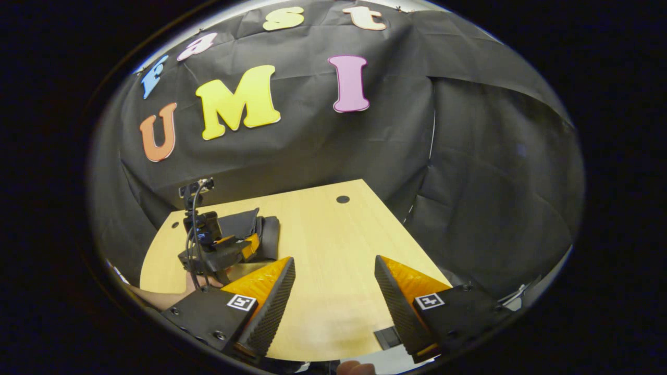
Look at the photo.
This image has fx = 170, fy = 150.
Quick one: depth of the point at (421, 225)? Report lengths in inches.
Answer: 38.2 in
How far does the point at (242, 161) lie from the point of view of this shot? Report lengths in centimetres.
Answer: 61.9 cm
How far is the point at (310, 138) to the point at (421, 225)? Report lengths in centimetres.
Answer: 89.5 cm
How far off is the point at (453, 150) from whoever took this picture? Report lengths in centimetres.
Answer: 63.4 cm
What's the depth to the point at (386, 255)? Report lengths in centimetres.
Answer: 39.9 cm
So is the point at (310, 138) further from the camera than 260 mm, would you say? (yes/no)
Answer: Yes
